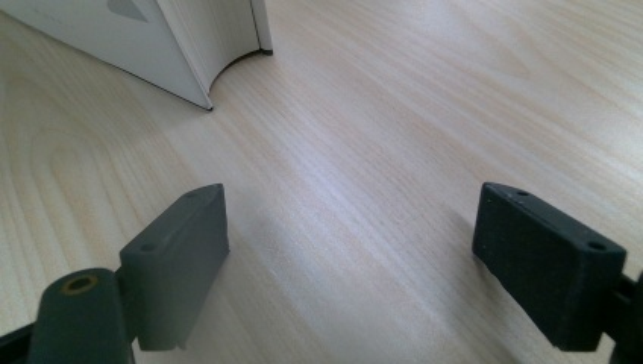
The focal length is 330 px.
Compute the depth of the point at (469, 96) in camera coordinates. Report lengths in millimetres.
134 millimetres.
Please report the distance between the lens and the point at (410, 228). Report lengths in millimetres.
107 millimetres.
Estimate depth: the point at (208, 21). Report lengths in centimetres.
11.9 centimetres.
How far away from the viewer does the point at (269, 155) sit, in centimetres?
12.2 centimetres.
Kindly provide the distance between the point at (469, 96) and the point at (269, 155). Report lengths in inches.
3.3 inches.
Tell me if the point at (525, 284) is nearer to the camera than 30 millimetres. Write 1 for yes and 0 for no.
0
